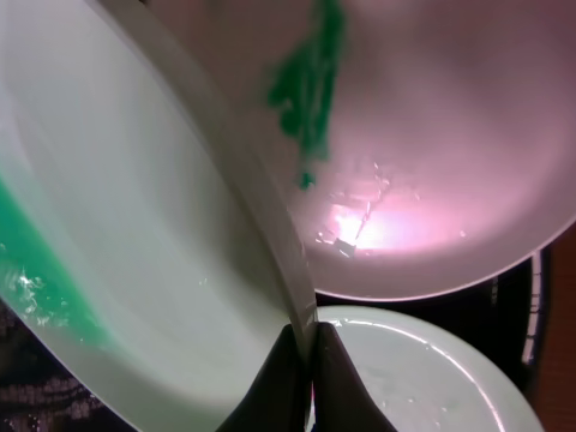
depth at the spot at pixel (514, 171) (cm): 17.2
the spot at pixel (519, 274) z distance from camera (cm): 18.4
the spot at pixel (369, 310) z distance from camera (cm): 18.2
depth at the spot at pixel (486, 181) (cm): 17.3
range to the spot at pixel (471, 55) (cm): 16.4
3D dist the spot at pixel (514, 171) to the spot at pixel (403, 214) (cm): 5.4
